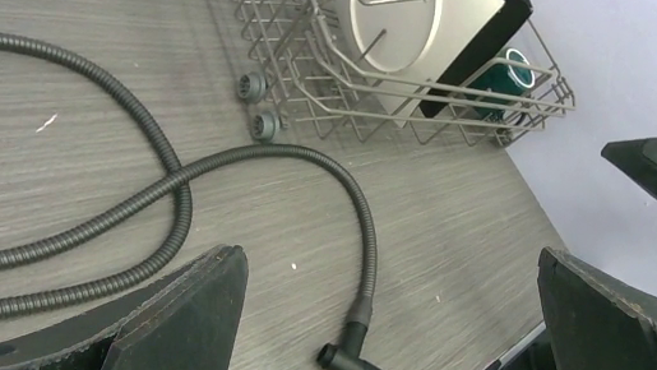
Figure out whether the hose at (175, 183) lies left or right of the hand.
Relative to my fingers, the hose at (175, 183) is on my left.
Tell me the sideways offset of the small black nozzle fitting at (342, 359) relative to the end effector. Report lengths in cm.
The horizontal offset in the image from the tool tip to the small black nozzle fitting at (342, 359) is 5.0 cm left.
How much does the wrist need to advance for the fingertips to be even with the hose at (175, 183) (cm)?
Depth-wise, along the approach, the hose at (175, 183) lies in front of the fingers by 20.2 cm.
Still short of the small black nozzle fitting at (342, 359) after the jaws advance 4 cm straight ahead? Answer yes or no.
yes
